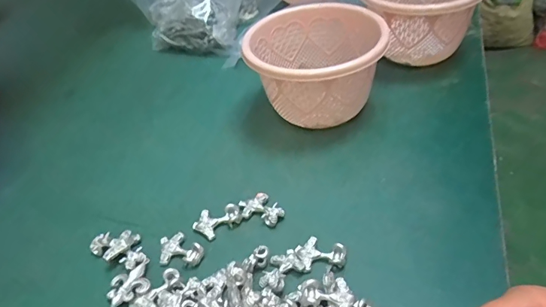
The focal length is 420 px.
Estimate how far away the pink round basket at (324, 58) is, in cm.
46.2
